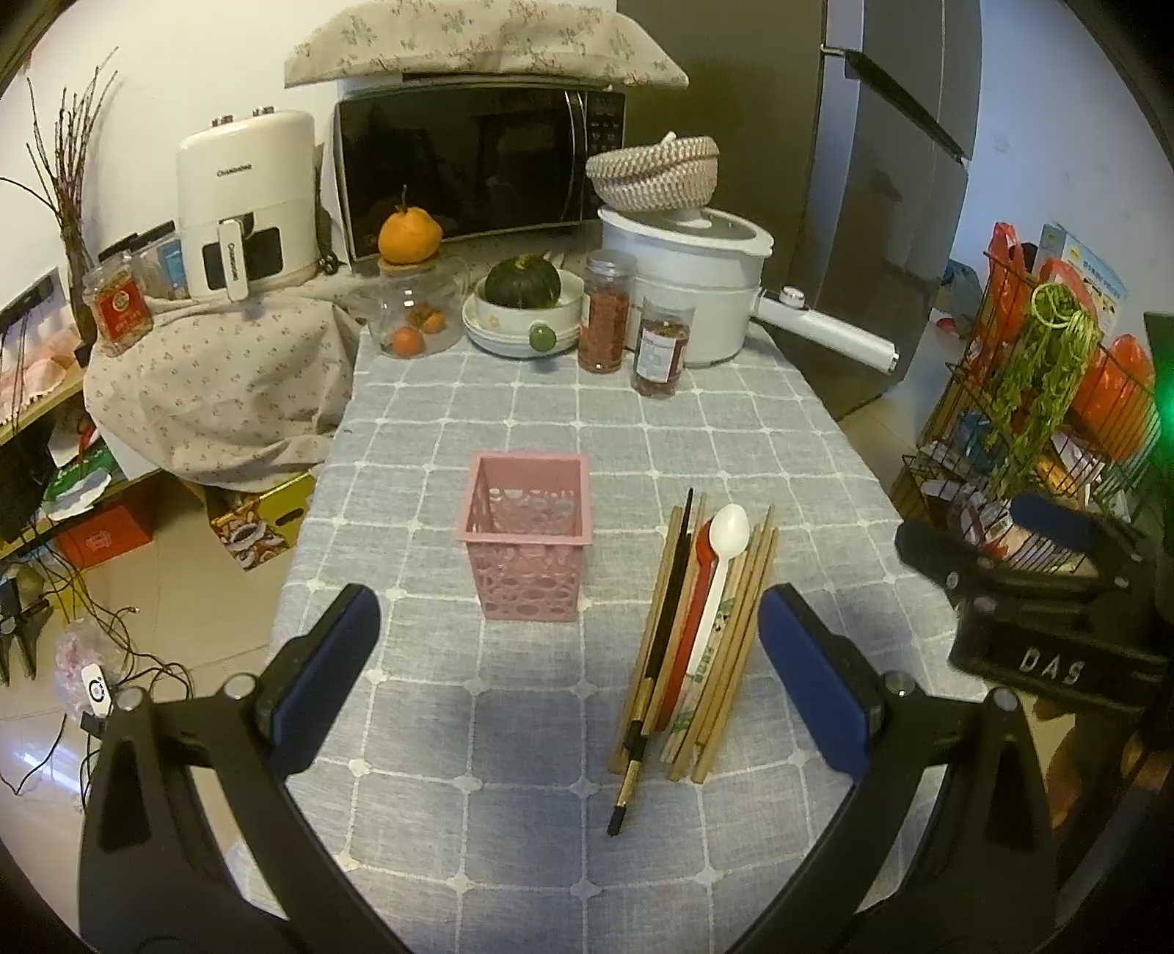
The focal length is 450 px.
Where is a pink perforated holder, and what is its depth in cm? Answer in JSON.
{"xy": [532, 561], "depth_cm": 26.2}
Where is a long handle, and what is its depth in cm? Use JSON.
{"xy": [776, 310], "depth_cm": 51.2}
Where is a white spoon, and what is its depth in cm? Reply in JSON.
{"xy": [727, 528], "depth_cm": 35.7}
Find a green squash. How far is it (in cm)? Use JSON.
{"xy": [523, 279], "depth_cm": 53.2}
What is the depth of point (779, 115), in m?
0.50
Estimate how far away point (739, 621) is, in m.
0.31
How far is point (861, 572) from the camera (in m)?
0.34
